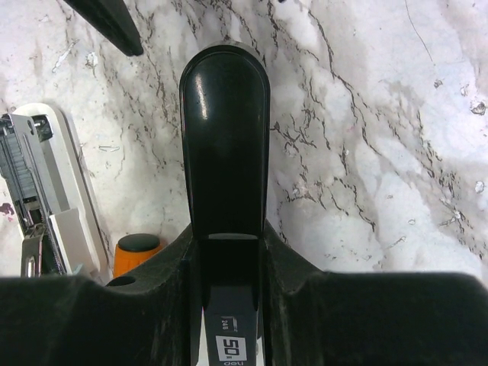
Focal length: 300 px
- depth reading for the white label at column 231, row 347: 135 millimeters
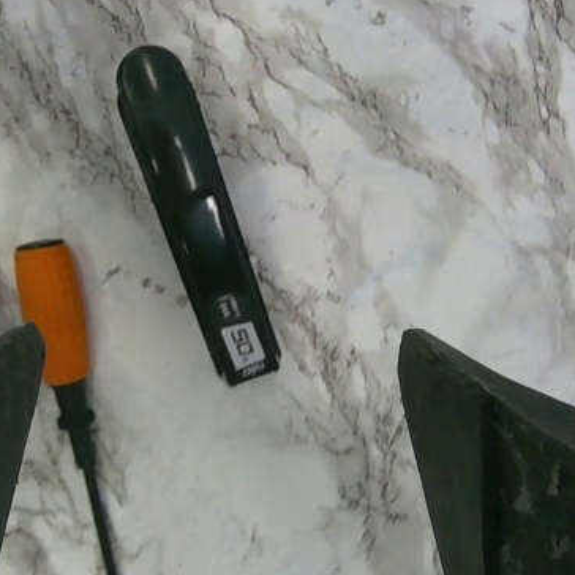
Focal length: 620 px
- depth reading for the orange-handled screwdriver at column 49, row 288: 267 millimeters
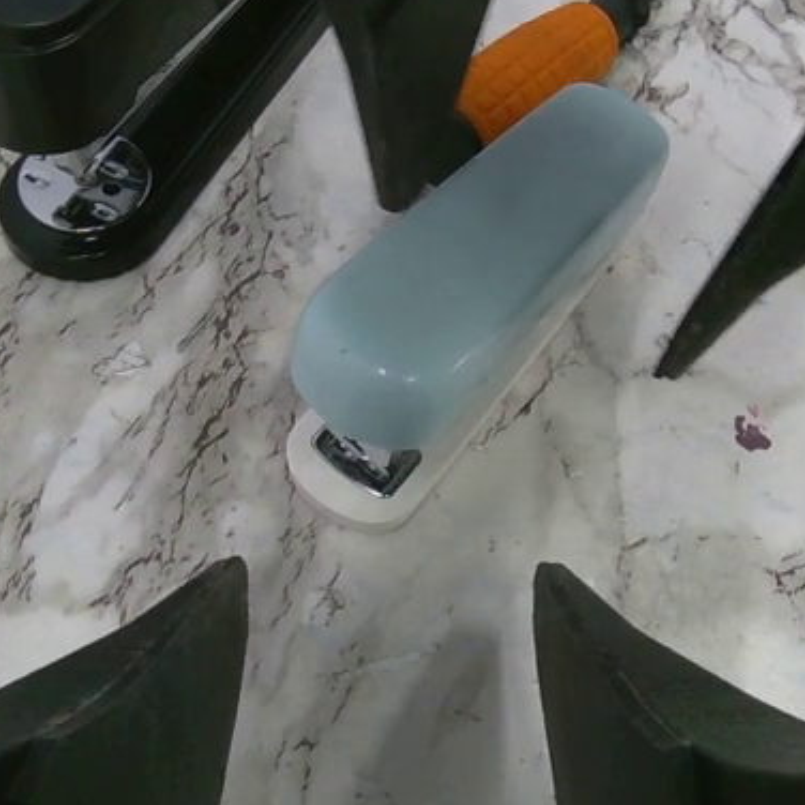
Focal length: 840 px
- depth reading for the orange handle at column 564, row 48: 200 millimeters
